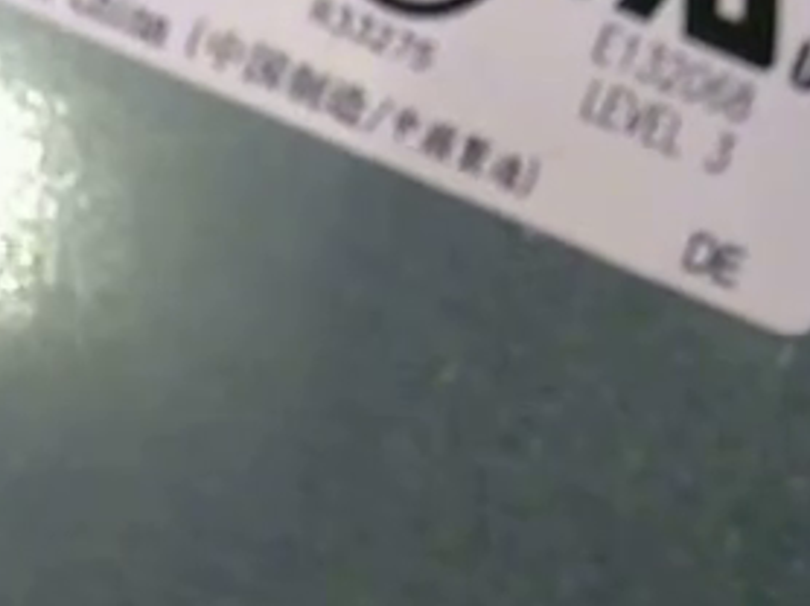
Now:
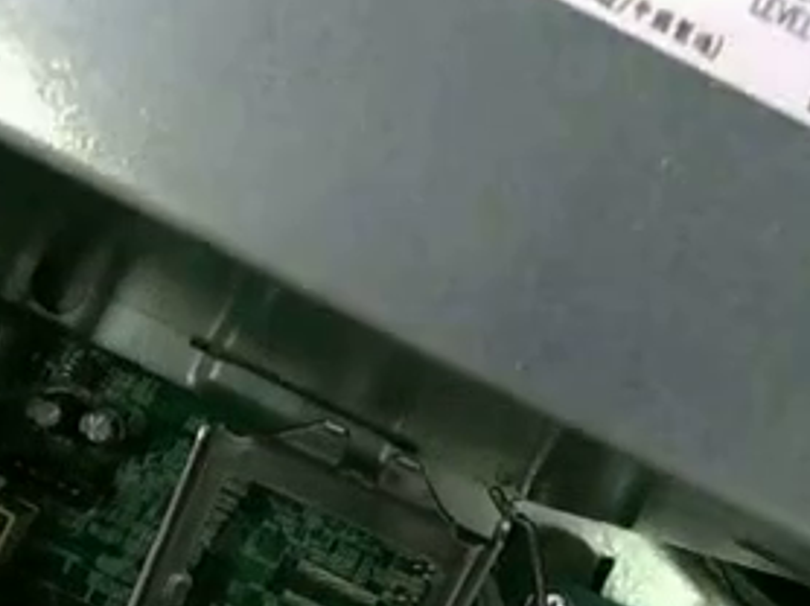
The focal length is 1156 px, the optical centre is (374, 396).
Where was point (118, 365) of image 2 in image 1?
hidden
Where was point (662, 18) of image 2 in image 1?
[439, 136]
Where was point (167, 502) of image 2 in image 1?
out of view
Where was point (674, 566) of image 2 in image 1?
out of view
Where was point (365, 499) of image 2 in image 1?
hidden
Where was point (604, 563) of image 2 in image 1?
out of view
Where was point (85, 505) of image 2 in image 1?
out of view
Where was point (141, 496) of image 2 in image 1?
out of view
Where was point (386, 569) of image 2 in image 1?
out of view
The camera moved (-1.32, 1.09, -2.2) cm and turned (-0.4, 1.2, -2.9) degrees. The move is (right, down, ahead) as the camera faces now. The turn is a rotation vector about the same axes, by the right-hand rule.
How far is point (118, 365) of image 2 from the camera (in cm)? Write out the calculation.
Same point in image 1: hidden, so can't triangulate
Depth by eye: about 19.9 cm
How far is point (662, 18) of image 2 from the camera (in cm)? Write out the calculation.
Same point in image 1: (439, 136)
Lens distortion: small
Without the rotation = (439, 136) rotated by (0.4, -1.2, 2.9) degrees = (428, 131)
Parallax in x = 428 - 662 = -234 px
Pixels from centre = 428 - 374 = 54 px
Depth = (focal length * move right - pixels from centre * move ahead) / parallax = (1156 * (-1.32) - 54 * (-2.2)) / (-234) = (-1525.92 - (-118.8)) / (-234) = -1407.12 / (-234) = 6.0 cm
